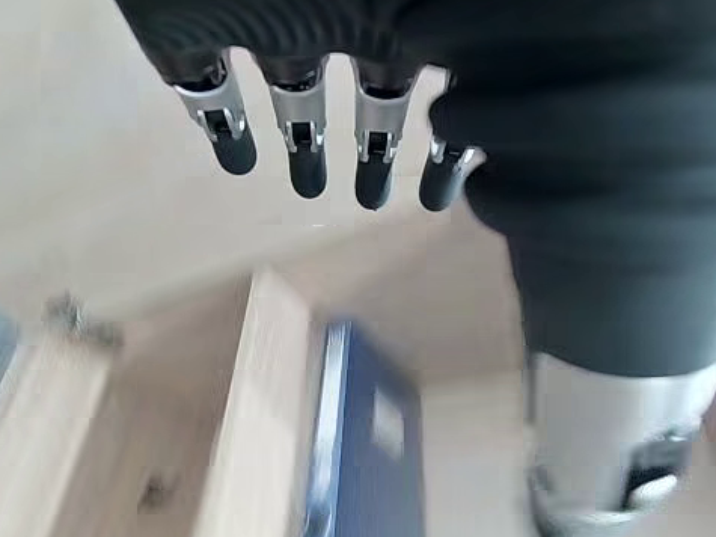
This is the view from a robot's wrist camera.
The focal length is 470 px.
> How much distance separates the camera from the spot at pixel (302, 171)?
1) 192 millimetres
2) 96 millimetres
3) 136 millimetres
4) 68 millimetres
1
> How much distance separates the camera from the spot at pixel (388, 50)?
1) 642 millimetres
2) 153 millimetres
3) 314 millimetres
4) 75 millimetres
4
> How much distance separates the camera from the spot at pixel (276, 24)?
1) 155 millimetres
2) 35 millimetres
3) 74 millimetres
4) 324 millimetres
3
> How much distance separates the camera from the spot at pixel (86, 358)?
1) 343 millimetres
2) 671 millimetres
2
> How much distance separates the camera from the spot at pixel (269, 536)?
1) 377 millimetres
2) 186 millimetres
1
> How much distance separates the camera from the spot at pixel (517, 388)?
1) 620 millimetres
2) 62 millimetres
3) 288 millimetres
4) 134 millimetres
1
